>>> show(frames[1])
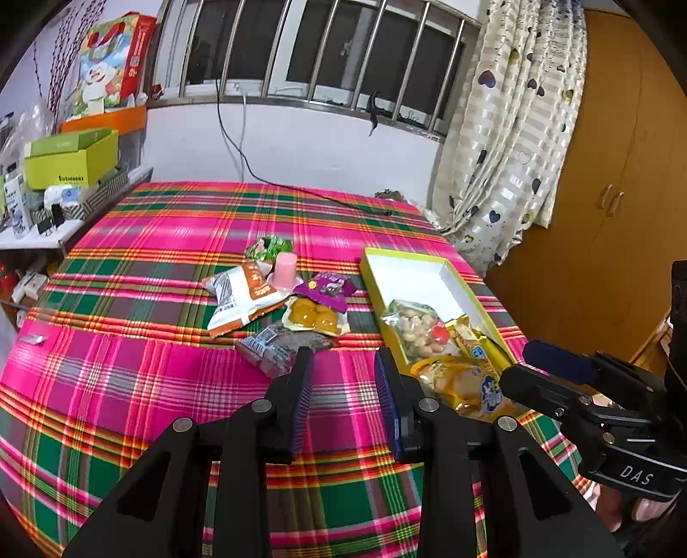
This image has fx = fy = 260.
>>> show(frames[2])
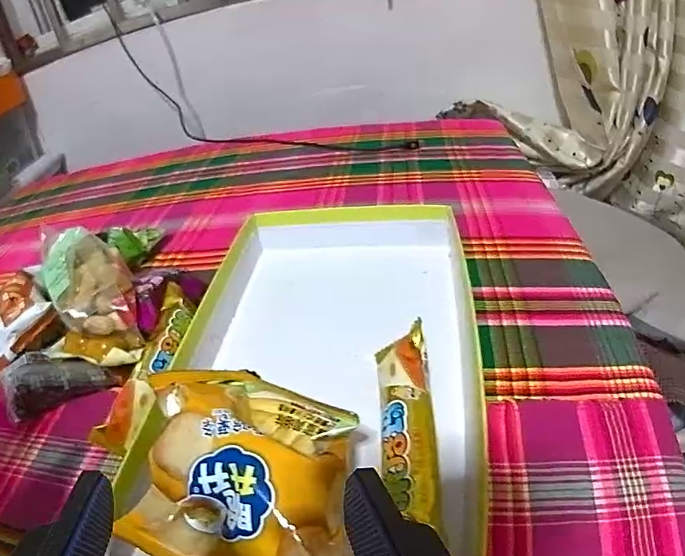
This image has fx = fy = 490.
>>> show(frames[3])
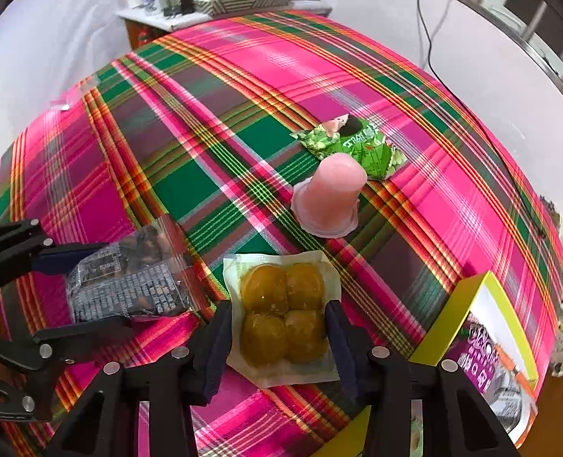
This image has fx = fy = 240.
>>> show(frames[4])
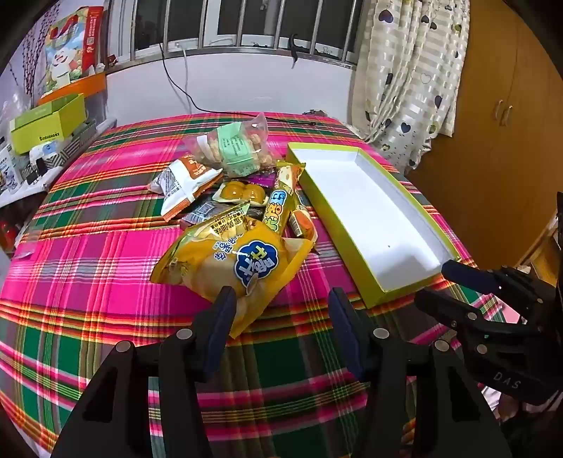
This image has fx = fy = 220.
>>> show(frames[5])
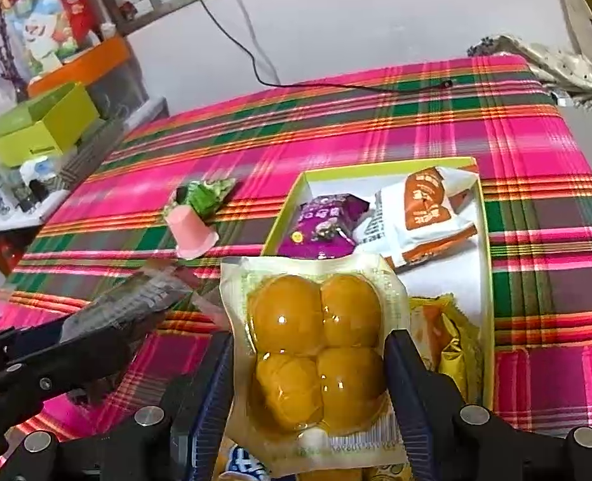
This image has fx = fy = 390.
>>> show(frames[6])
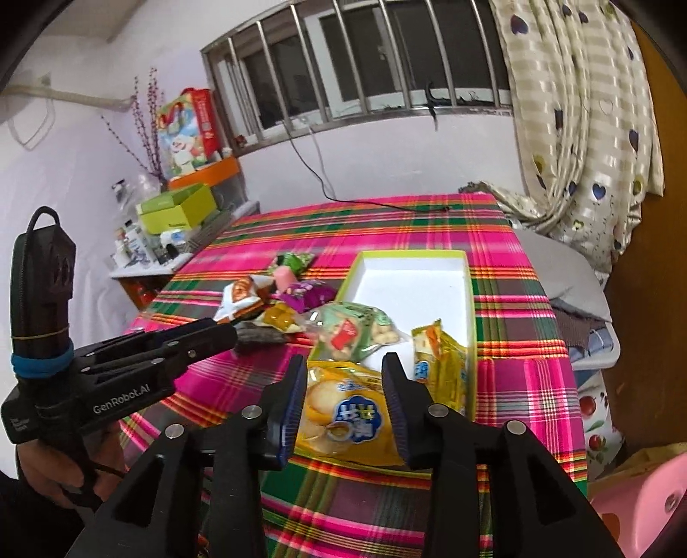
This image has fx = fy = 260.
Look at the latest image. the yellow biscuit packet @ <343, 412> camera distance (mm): 175
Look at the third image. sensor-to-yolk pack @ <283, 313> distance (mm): 110
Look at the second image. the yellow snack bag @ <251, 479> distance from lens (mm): 157
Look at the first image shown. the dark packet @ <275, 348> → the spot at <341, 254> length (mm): 229
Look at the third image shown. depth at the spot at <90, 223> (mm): 133
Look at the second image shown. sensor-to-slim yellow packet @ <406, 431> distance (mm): 198
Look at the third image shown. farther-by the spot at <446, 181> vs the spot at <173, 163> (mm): 29
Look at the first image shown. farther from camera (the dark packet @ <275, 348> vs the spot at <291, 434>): dark packet @ <275, 348>
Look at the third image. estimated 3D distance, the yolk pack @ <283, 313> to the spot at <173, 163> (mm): 130
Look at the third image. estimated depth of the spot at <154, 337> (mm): 112
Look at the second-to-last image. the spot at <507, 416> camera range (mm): 169
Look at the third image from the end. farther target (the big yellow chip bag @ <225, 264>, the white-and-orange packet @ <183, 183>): white-and-orange packet
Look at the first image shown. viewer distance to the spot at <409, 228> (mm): 572
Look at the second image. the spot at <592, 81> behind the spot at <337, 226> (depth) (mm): 294
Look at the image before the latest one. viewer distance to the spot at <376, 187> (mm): 323
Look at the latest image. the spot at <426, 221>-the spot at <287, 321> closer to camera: spot at <287, 321>
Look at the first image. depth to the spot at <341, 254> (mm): 416
